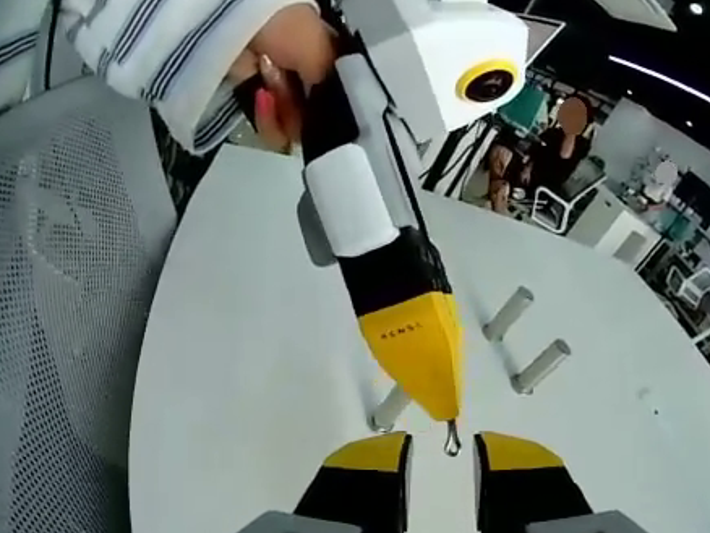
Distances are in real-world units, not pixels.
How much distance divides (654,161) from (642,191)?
4.433ft

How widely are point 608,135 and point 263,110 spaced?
6.553 meters

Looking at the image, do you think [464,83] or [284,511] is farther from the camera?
[284,511]

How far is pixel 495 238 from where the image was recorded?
54.2 cm

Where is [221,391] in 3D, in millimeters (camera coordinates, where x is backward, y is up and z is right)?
(-203, -79, -91)

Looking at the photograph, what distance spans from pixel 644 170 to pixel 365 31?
6122 mm

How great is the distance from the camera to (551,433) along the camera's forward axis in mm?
249

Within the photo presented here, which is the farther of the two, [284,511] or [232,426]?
[232,426]

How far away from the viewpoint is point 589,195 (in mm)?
2901

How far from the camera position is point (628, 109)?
4.104m

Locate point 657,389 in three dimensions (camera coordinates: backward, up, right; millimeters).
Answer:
(-356, -196, 465)

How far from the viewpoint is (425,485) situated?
0.189 m

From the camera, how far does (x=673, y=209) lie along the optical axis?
8.560ft

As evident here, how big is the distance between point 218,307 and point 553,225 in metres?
2.269

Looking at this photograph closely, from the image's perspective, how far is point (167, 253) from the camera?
299mm

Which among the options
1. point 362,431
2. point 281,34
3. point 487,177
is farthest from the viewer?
point 487,177

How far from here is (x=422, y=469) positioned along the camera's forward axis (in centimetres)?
19.9

